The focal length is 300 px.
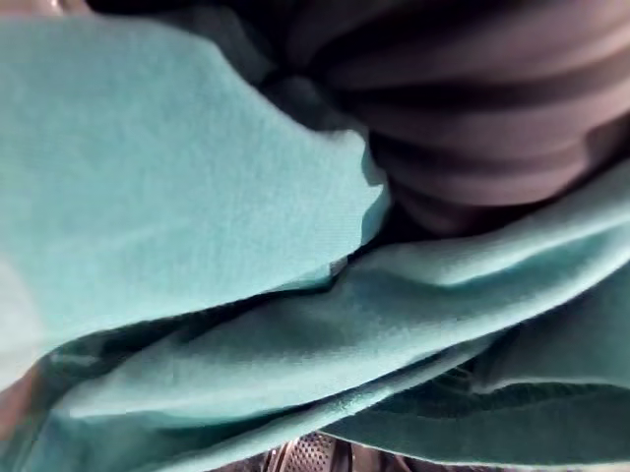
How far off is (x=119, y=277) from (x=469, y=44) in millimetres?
78

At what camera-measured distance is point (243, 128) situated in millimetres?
73

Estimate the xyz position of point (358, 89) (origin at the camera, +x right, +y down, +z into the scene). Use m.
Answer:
(0.007, -0.032, 0.062)

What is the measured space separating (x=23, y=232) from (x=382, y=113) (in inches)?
2.68

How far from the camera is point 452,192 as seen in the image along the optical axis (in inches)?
2.25

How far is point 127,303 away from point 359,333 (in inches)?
2.12

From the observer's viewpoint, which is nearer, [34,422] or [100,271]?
[100,271]

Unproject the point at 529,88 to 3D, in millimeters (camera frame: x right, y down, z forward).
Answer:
(37, -28, 54)

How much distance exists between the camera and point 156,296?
68mm

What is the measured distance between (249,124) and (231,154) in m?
0.015

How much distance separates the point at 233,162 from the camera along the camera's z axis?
0.063 metres

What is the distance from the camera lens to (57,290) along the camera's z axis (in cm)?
6.6

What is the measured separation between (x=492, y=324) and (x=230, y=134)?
2.77 inches

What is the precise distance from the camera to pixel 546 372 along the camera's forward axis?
0.237 feet

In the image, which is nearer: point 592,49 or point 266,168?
point 592,49

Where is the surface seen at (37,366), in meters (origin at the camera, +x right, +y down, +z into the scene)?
(-0.077, 0.033, 0.079)

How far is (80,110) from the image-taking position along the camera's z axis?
0.196 feet

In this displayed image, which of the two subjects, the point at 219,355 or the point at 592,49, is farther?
the point at 219,355

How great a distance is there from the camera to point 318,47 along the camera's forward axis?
0.164 feet

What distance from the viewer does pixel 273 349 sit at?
6.8 centimetres

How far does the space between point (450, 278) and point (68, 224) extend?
0.076m
